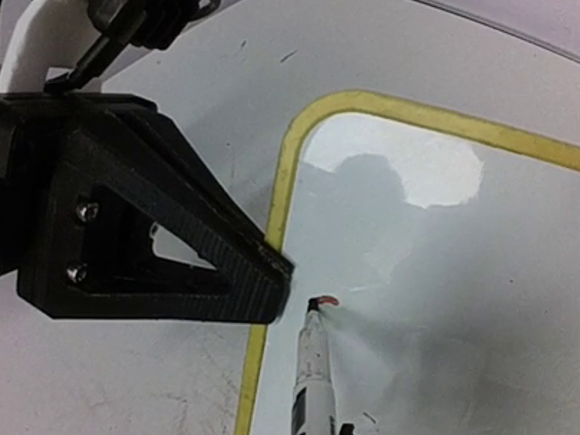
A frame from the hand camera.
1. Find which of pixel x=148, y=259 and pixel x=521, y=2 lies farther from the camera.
Pixel x=521, y=2.
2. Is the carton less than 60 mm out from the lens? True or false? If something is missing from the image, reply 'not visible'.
not visible
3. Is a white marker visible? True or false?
True.
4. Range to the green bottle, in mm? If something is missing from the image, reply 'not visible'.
not visible
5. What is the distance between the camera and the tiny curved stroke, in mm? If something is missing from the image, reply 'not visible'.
Around 143 mm.
